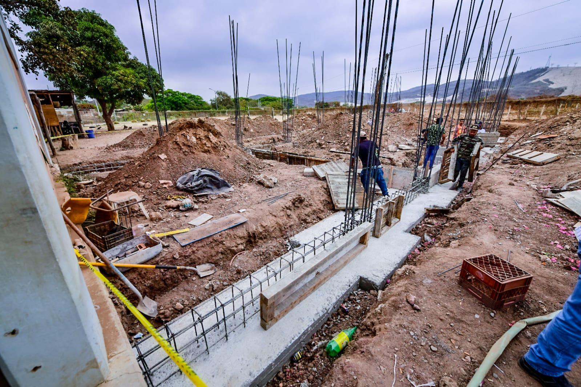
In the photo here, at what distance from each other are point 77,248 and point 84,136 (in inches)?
754

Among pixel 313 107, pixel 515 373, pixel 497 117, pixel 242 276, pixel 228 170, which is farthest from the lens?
pixel 313 107

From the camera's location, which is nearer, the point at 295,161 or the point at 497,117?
the point at 295,161

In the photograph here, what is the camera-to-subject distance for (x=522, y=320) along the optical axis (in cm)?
236

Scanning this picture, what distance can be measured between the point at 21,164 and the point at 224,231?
3980 millimetres

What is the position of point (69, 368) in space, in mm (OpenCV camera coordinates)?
(-1171, 929, 1232)

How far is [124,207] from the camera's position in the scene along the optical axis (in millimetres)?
4305

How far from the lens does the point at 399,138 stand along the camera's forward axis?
14586mm

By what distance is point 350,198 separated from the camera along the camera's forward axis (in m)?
5.61

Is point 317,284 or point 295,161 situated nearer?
point 317,284

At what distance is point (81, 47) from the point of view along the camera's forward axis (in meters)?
12.4

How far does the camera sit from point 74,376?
1.27 meters

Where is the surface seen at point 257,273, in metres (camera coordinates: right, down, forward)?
(-0.53, 1.29, 3.72)

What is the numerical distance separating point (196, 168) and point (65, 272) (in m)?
7.03

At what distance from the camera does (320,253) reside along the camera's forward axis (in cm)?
331

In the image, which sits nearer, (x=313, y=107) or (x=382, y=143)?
(x=382, y=143)

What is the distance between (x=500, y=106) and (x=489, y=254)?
20952 mm

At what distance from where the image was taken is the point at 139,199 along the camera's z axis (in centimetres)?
600

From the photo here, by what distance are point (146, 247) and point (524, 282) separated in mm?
5320

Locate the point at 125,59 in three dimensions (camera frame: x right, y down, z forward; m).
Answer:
(-11.14, -9.02, 15.66)

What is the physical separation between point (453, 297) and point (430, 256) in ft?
3.53

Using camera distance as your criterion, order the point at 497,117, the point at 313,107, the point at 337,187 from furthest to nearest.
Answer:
the point at 313,107 > the point at 497,117 > the point at 337,187

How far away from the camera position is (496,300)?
2529 millimetres
